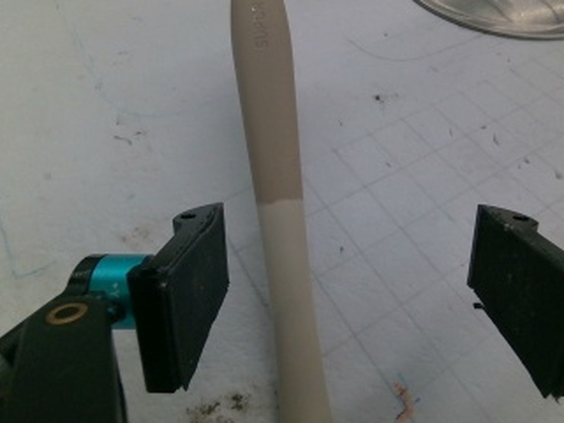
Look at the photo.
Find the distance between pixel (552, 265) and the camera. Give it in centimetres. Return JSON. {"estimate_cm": 6.8}
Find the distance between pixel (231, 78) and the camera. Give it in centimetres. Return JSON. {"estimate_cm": 20.0}
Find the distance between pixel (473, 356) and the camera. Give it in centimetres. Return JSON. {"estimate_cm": 11.8}
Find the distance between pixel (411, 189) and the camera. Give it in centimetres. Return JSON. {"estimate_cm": 15.6}
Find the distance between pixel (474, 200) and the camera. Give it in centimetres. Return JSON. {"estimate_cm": 15.2}
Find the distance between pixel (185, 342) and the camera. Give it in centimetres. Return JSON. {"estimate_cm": 7.5}
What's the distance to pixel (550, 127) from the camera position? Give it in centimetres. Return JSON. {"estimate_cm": 17.4}
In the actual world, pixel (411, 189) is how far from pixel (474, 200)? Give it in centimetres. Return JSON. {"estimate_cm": 2.6}
